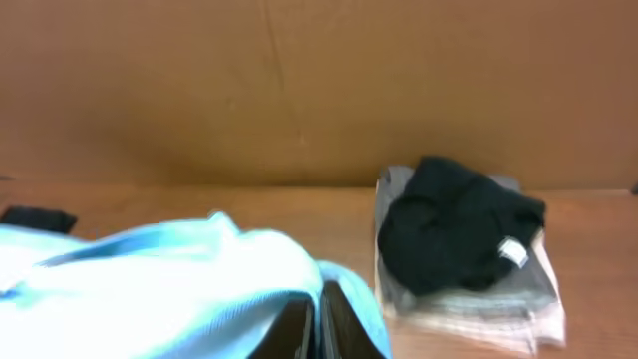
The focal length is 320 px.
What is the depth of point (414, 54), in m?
0.453
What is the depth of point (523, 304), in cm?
46.4
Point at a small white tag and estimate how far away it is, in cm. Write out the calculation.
Location: (512, 250)
Edge pixels: (501, 243), (527, 259)
Apparent size = √((527 - 501)² + (259 - 243)²) = 31 px
Actual size ≈ 4.5 cm
Distance = focal length · actual size / apparent size = 320 · 4.5 / 31 = 46.5 cm
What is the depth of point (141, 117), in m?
0.598
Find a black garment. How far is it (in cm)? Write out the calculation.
Location: (455, 213)
Edge pixels: (389, 207), (514, 265)
Apparent size = √((514 - 389)² + (265 - 207)²) = 138 px
Actual size ≈ 20.3 cm
Distance = focal length · actual size / apparent size = 320 · 20.3 / 138 = 47.1 cm
